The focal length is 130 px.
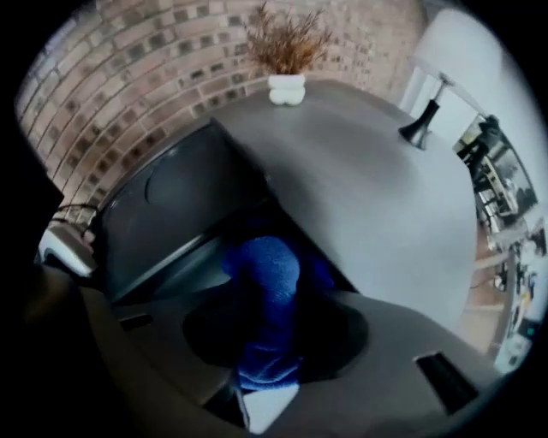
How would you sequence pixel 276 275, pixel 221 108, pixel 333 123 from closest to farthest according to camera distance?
pixel 276 275, pixel 333 123, pixel 221 108

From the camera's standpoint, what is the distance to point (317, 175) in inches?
7.57

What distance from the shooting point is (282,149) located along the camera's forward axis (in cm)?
22.1

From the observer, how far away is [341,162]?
200 millimetres

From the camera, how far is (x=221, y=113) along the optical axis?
0.312m

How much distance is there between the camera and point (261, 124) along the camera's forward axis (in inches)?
10.29

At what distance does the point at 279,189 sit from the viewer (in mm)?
188

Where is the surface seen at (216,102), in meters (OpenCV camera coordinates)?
(-0.234, -0.459, 0.387)

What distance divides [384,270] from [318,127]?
29.3 cm

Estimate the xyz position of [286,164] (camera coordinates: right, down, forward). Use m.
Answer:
(0.019, -0.087, 0.205)

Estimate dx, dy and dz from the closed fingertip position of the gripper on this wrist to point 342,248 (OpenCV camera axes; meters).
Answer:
(0.092, -0.013, 0.043)

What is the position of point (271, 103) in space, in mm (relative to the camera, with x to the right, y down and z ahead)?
(-9, -339, 309)

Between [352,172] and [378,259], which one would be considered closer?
[378,259]

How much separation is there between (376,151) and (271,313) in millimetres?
319

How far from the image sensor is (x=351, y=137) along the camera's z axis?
0.226 meters

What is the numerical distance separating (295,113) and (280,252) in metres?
0.343

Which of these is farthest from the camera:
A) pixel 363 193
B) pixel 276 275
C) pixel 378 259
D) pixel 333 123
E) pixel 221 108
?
pixel 221 108

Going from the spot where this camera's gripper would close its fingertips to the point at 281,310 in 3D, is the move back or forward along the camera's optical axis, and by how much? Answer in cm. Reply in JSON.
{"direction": "back", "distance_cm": 2.5}

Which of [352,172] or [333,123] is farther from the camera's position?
[333,123]

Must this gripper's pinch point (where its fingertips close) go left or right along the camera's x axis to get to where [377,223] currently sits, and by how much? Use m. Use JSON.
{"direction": "right", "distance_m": 0.153}

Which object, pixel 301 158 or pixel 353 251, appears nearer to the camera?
pixel 353 251

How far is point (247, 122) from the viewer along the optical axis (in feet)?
0.885

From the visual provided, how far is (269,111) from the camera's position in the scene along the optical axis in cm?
28.6

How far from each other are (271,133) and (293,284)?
276mm

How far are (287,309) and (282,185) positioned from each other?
15.8cm

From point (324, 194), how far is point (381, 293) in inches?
6.16

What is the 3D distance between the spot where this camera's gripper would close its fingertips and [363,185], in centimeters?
19.6
